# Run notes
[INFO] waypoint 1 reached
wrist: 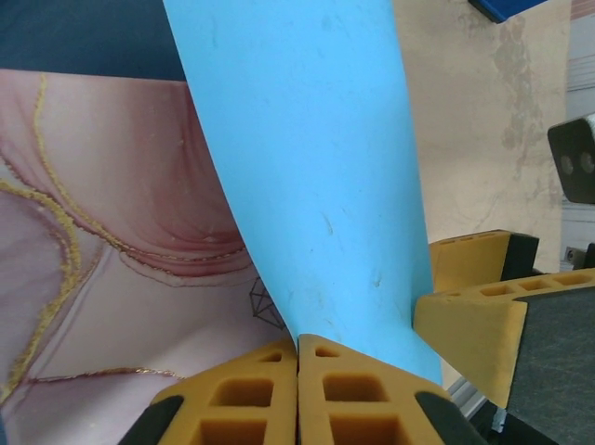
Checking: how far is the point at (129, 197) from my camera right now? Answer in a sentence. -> The distance from the camera to the point at (129, 197) is 89 mm.
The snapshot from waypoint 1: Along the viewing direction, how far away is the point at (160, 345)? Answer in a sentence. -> The estimated depth of the point at (160, 345) from the camera is 98 mm.
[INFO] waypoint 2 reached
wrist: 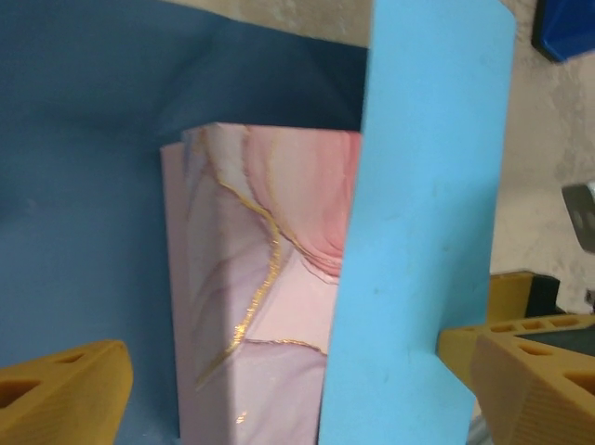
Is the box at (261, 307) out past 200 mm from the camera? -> no
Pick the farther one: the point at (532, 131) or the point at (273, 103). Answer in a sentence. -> As for the point at (532, 131) and the point at (273, 103), the farther away is the point at (532, 131).
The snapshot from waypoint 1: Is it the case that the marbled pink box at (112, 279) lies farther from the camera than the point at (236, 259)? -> no
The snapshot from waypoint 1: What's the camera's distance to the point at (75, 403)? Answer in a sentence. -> The depth of the point at (75, 403) is 85 mm.
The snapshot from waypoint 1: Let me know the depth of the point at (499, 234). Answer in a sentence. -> From where the picture was taken, the point at (499, 234) is about 217 mm away.
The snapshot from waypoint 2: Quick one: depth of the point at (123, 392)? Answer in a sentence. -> The z-distance from the camera to the point at (123, 392) is 91 mm.
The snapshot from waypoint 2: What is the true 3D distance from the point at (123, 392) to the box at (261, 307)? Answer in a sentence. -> The straight-line distance between the point at (123, 392) and the box at (261, 307) is 45 mm.
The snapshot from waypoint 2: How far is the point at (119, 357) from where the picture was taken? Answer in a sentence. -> From where the picture was taken, the point at (119, 357) is about 90 mm away.
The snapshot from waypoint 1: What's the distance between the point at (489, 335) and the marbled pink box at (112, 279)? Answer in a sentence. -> The distance of the point at (489, 335) from the marbled pink box at (112, 279) is about 111 mm.
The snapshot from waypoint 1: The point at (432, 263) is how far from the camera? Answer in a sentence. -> The point at (432, 263) has a depth from the camera of 222 mm.
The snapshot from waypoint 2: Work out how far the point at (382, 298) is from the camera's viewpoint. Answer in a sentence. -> By my estimate, the point at (382, 298) is 151 mm from the camera.
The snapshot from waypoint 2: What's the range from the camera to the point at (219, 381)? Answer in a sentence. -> The depth at the point at (219, 381) is 121 mm.
